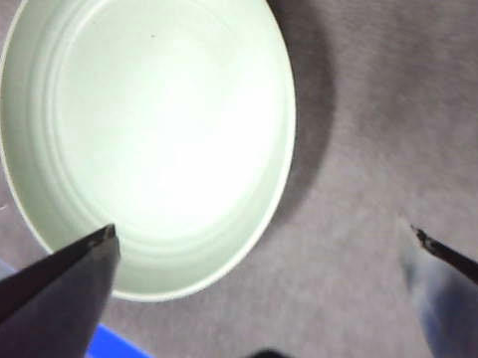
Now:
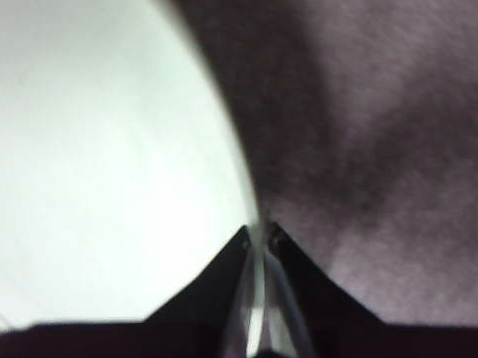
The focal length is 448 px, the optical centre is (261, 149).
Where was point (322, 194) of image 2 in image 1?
[309, 103]
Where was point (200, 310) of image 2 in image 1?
on the gripper
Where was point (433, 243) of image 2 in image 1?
[375, 120]
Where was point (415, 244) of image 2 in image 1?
[365, 123]
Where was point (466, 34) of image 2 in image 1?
out of view
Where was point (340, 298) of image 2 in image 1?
on the gripper
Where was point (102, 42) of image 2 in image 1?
[170, 26]
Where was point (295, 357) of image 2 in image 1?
on the gripper
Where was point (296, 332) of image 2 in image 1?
on the gripper
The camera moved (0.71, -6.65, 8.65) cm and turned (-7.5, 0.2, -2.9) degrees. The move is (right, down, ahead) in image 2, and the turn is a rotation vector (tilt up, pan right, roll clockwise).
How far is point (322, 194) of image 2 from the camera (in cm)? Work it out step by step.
Same point in image 1: (309, 103)
Lens distortion: small
Without the rotation = (309, 103) rotated by (7.5, -0.2, 2.9) degrees = (312, 45)
Disparity in y = 45 - 194 = -149 px
Pixels from centre = 45 - 149 = -104 px
Depth = (focal length * move down - pixels from centre * move ahead) / disparity = (448 * (-6.65) - (-104) * 8.65) / (-149) = (-2979.2 - (-899.6)) / (-149) = -2079.6 / (-149) = 14.0 cm
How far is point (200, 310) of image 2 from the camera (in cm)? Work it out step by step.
Same point in image 1: it moves with the camera, so can't triangulate
Depth: about 8.3 cm
